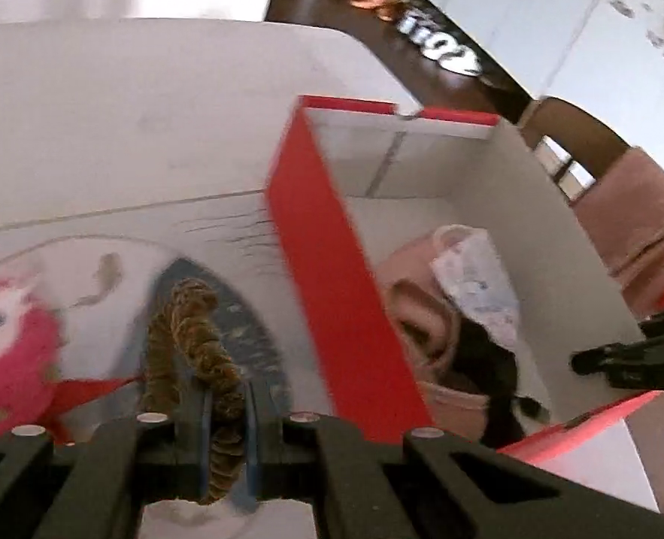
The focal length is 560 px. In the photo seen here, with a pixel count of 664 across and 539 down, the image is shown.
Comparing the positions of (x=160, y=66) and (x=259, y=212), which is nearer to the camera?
(x=259, y=212)

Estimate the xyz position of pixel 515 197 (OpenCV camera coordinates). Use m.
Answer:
(0.165, -0.062, 0.482)

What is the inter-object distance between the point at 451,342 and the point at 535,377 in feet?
0.416

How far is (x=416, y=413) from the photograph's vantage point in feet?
0.923

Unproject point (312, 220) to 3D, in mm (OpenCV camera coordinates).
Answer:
(-13, -33, 382)

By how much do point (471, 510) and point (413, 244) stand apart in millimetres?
383

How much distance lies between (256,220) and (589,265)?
270 mm

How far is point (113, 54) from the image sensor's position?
522 mm

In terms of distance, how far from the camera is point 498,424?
1.243 feet

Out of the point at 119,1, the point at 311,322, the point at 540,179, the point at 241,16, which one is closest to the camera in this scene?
the point at 311,322

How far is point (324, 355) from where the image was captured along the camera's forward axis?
384mm

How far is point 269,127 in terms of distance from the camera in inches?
20.84

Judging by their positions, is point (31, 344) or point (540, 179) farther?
point (540, 179)

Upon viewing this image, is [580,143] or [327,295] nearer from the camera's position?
[327,295]

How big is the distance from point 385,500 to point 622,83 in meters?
2.102

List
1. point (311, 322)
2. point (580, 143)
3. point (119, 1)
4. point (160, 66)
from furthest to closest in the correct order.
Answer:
point (119, 1)
point (580, 143)
point (160, 66)
point (311, 322)

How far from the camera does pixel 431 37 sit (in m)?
2.348

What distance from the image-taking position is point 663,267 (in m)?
0.688

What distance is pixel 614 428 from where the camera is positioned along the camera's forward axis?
463 mm

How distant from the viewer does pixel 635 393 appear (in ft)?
1.119

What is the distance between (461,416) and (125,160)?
0.329 m

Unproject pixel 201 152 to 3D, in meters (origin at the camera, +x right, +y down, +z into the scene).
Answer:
(-0.112, -0.103, 0.477)

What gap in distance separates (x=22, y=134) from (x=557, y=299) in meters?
0.471
